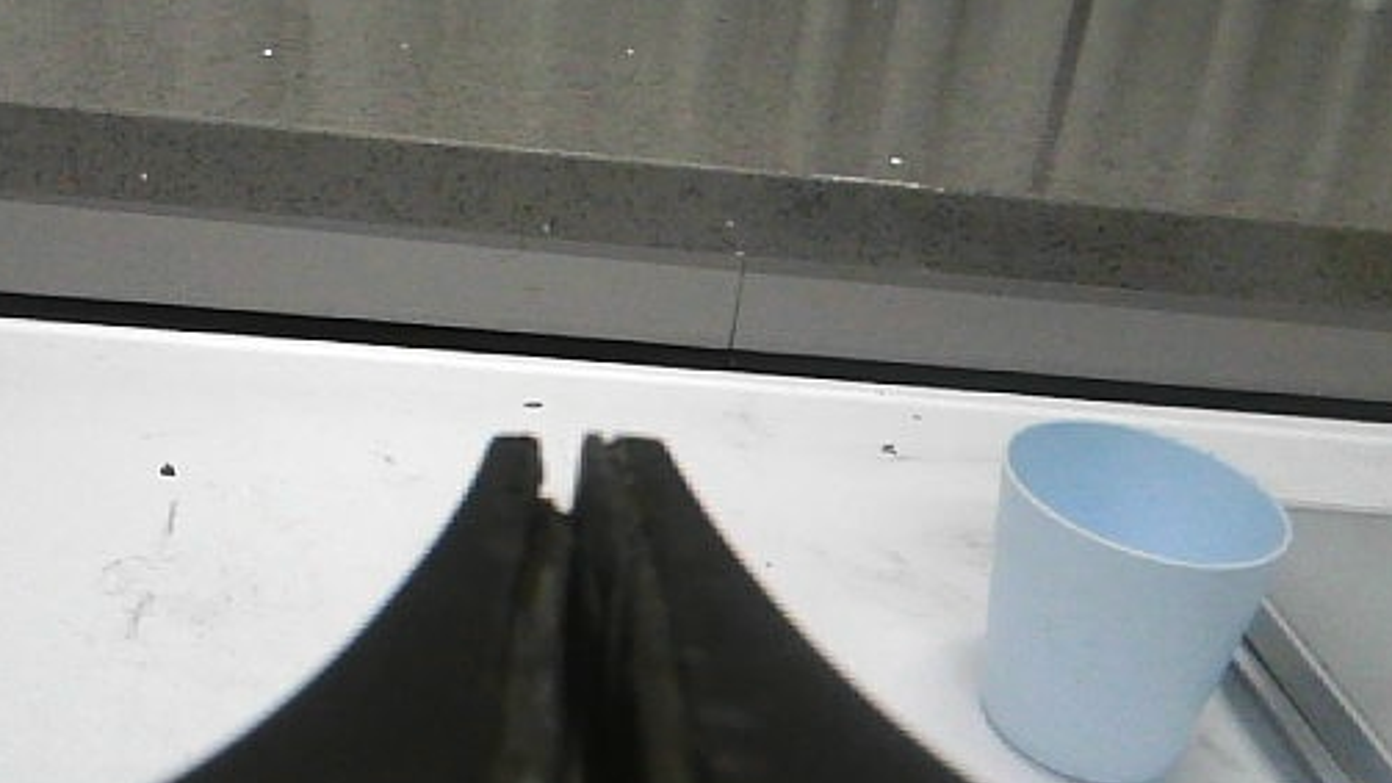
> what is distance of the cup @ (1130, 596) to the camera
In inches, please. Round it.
14 inches
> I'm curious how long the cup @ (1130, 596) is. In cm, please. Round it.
10 centimeters
